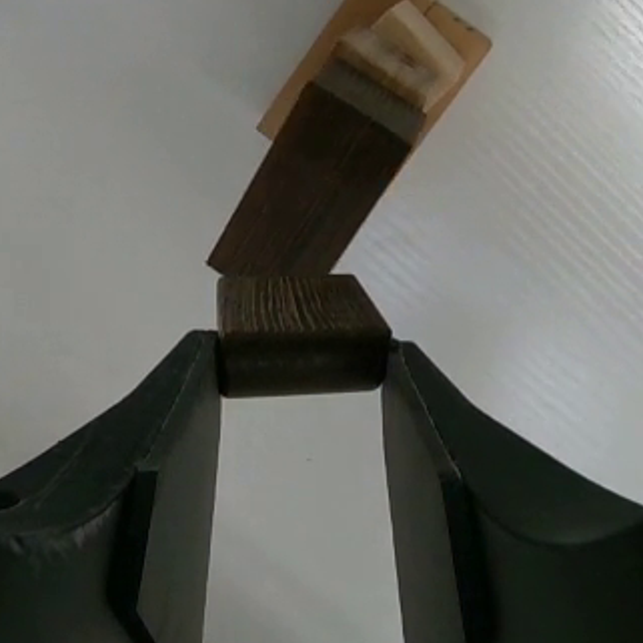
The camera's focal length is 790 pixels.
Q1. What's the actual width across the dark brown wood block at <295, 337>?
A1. Best guess: 1.1 inches.

